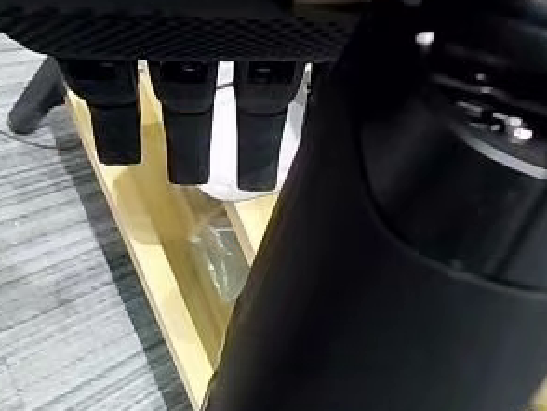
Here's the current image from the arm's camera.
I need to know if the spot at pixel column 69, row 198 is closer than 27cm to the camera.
No
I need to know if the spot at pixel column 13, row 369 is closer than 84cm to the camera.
Yes
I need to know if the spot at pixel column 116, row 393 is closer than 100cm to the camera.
Yes
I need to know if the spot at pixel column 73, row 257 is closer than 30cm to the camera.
No
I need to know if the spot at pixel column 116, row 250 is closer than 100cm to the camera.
Yes
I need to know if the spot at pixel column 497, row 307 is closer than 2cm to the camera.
No
